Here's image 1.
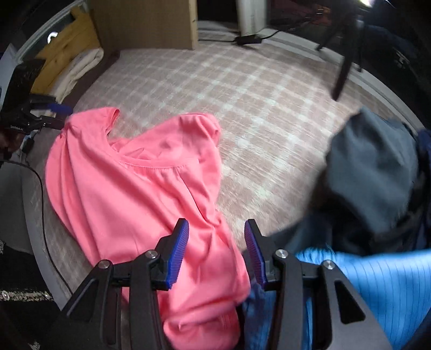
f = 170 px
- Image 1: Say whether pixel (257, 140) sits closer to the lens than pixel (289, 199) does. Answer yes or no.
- No.
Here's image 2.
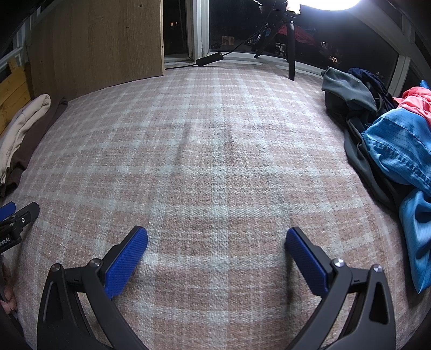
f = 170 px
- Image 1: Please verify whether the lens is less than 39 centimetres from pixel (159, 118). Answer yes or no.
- Yes.
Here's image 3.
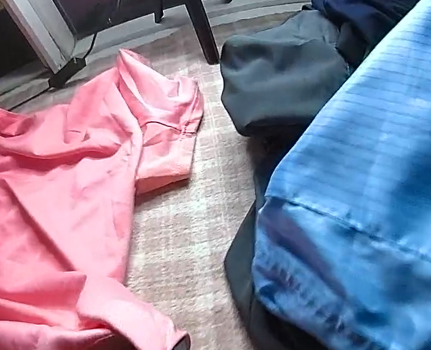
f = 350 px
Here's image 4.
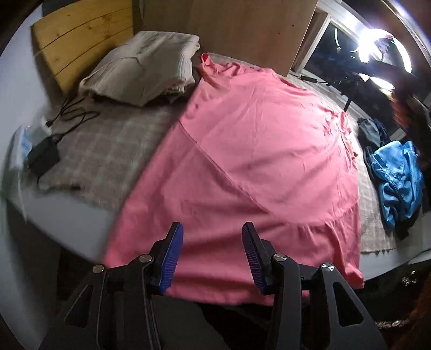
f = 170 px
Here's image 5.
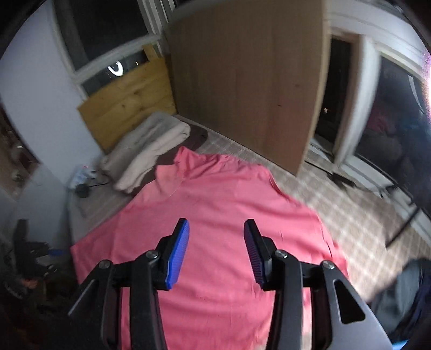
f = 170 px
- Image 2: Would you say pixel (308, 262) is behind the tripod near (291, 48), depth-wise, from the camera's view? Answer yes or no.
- No.
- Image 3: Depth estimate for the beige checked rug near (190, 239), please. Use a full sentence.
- In camera coordinates, the beige checked rug near (190, 239) has a depth of 26.2 centimetres.
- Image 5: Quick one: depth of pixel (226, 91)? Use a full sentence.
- The distance between the camera and pixel (226, 91) comes out to 40.8 centimetres.
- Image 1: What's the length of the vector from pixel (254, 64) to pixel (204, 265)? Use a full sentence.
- Pixel (254, 64) and pixel (204, 265) sit about 33.5 centimetres from each other.
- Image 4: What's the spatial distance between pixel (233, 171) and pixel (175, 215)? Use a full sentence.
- Going straight from pixel (233, 171) to pixel (175, 215) covers 11.3 centimetres.
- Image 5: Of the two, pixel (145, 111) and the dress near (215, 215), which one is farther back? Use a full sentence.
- When pixel (145, 111) and the dress near (215, 215) are compared by camera distance, the farther is pixel (145, 111).
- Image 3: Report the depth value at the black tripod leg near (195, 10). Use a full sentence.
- The z-distance from the camera to the black tripod leg near (195, 10) is 38.1 centimetres.
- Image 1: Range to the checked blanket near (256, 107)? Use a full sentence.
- The estimated depth of the checked blanket near (256, 107) from the camera is 22.0 centimetres.
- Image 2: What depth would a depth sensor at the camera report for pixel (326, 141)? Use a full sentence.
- Pixel (326, 141) sits 18.2 centimetres from the camera.
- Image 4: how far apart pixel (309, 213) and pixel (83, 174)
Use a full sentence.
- Taking depth into account, pixel (309, 213) and pixel (83, 174) are 38.9 centimetres apart.
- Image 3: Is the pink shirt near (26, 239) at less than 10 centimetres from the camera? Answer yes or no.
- No.
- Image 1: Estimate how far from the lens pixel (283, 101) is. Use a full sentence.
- Relative to the camera, pixel (283, 101) sits at a depth of 21.9 centimetres.
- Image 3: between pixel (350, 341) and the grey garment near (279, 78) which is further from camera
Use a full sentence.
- Looking at pixel (350, 341) and the grey garment near (279, 78), the one further back is the grey garment near (279, 78).
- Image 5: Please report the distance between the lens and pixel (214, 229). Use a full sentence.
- Seen from the camera, pixel (214, 229) lies at a depth of 32.8 centimetres.
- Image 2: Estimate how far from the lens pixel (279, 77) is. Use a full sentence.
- The distance between the camera and pixel (279, 77) comes out to 32.3 centimetres.
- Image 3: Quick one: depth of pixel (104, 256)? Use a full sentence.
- Pixel (104, 256) has a depth from the camera of 24.1 centimetres.
